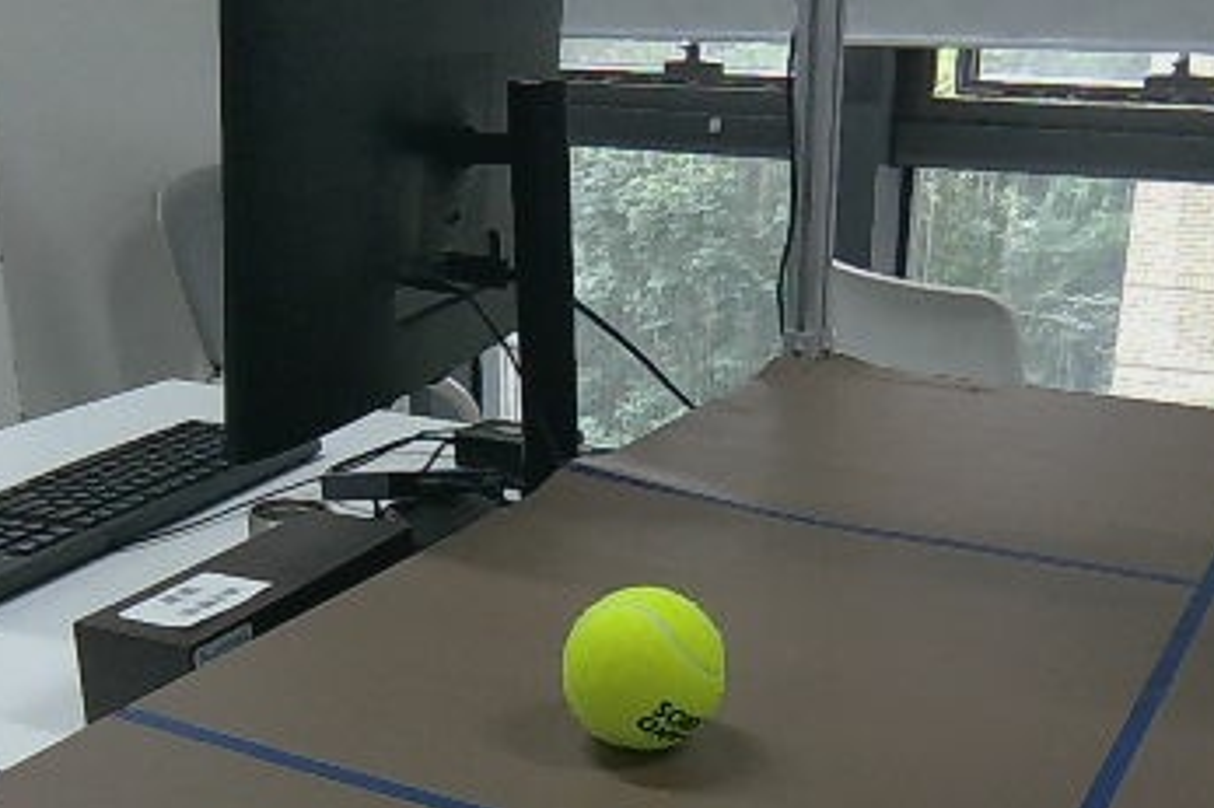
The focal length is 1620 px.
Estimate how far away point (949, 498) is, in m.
1.013
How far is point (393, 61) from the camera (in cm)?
101.2
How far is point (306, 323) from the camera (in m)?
0.967
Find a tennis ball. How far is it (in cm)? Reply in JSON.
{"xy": [641, 655], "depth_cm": 65.8}
